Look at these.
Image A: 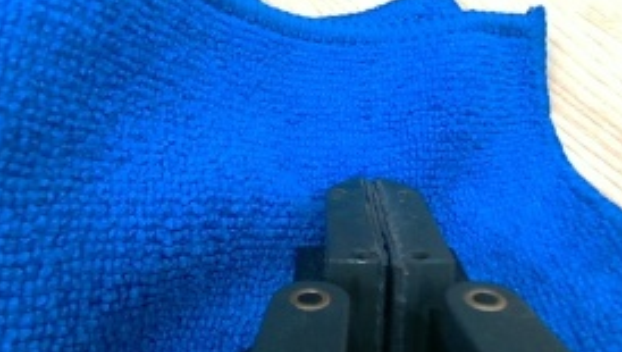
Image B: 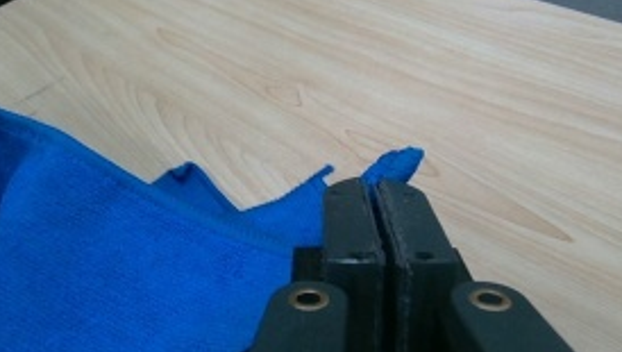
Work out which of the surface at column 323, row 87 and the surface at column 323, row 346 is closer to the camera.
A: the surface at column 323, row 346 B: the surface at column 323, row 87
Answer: A
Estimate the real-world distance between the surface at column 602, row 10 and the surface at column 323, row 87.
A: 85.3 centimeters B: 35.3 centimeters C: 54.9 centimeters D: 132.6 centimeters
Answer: D
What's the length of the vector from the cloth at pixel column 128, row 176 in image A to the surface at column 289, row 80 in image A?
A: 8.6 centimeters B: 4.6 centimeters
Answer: B
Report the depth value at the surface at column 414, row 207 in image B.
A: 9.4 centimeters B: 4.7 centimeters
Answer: A
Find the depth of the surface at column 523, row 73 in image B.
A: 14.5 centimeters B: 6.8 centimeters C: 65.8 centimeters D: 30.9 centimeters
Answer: D
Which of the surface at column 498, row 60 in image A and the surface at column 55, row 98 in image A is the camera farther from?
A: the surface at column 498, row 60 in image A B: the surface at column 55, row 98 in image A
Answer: A
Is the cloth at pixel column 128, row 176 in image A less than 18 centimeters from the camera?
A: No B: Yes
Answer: B
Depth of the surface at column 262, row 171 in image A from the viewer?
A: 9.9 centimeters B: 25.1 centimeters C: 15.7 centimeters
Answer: A
